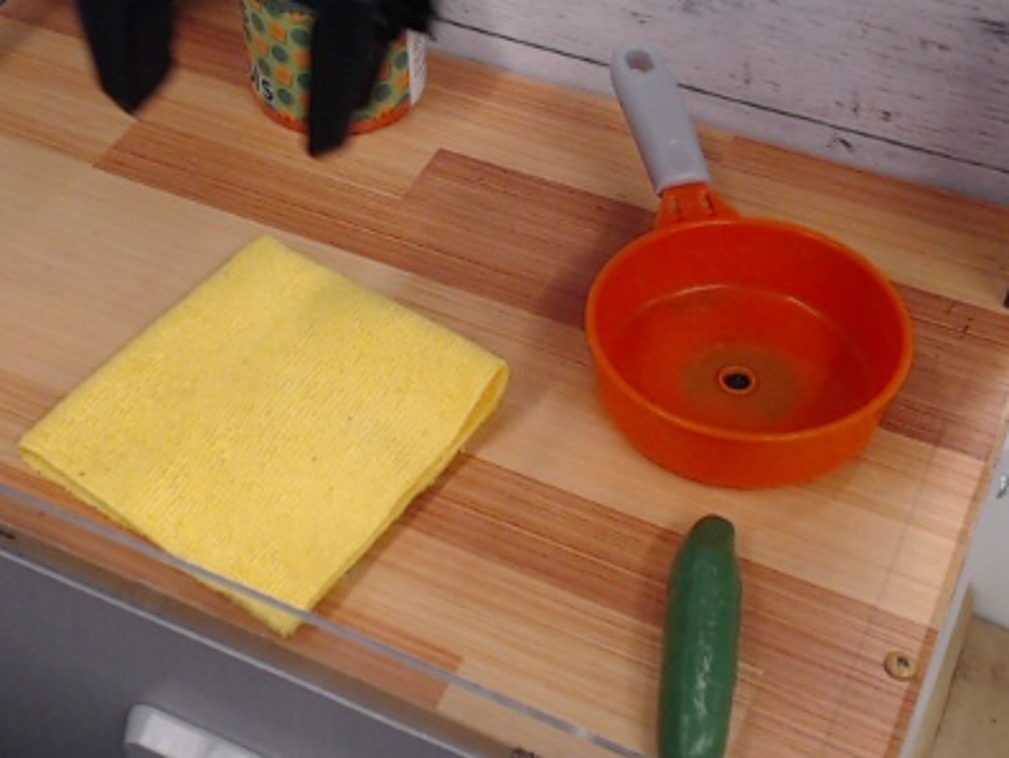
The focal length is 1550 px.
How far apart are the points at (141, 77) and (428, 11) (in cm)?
8.4
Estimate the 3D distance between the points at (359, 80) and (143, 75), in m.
0.066
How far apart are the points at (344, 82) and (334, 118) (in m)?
0.011
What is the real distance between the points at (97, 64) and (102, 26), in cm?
1.2
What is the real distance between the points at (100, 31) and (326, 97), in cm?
5.9
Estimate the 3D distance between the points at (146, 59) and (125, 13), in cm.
2.1
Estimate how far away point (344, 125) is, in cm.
37.5
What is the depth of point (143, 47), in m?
0.393
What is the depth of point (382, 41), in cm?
36.7
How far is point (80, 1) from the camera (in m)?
0.375
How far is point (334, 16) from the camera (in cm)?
35.4
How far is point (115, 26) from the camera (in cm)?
37.6
